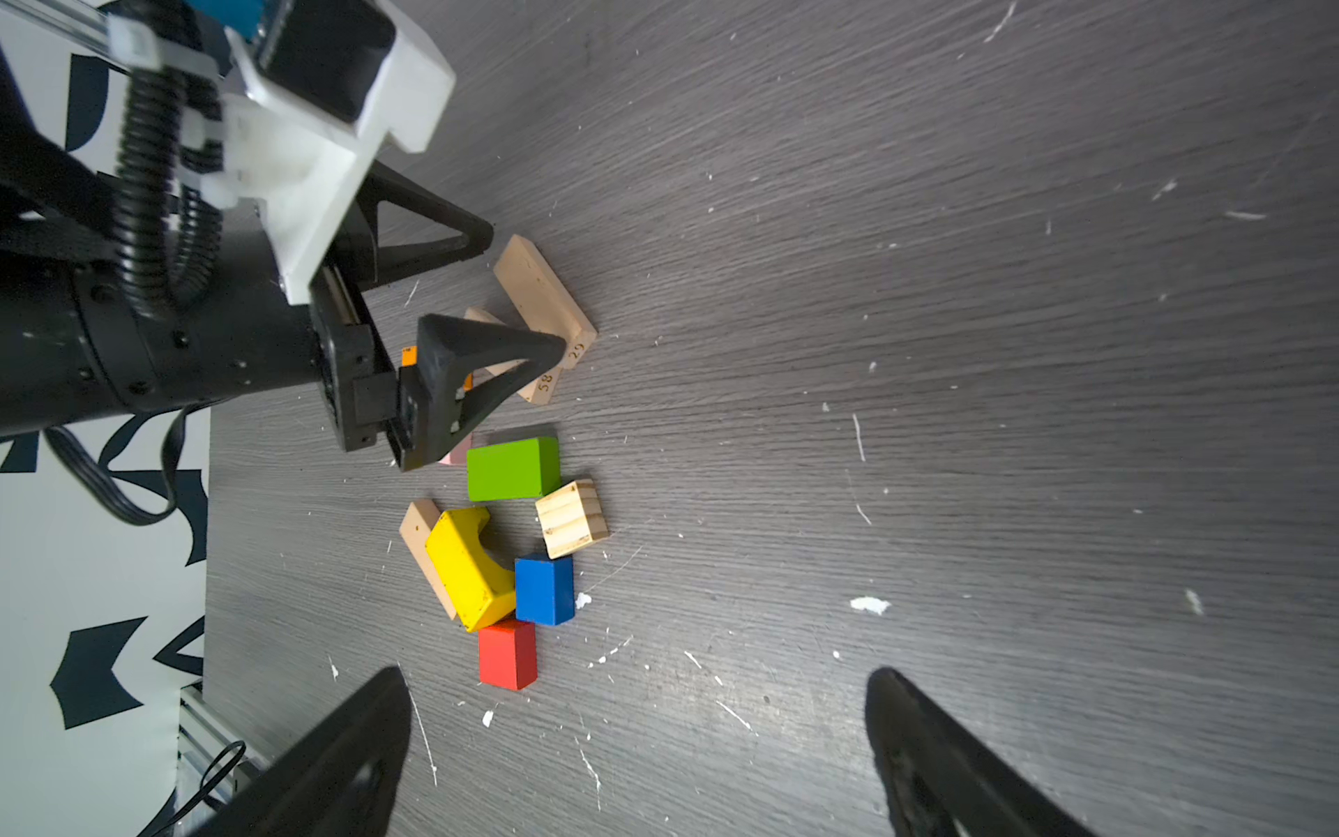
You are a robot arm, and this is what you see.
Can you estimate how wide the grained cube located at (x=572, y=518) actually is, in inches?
1.3

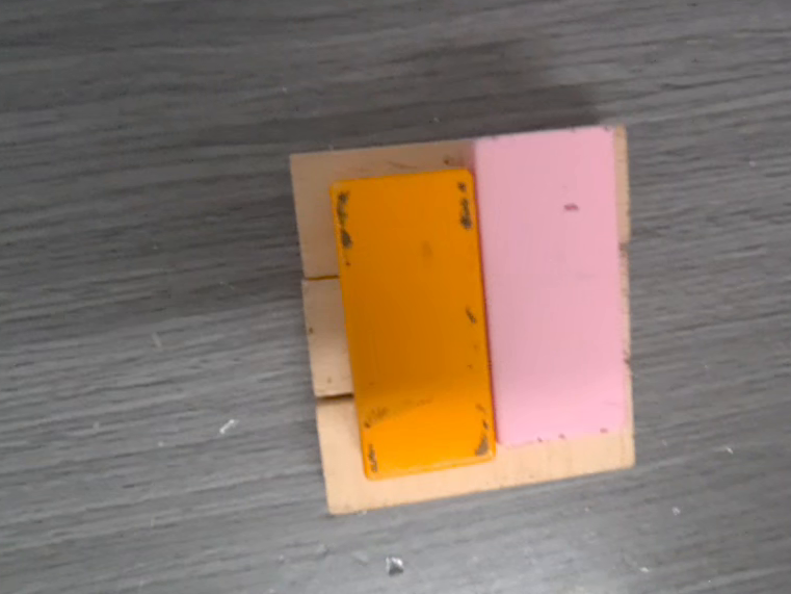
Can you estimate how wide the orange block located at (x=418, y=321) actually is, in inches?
1.1

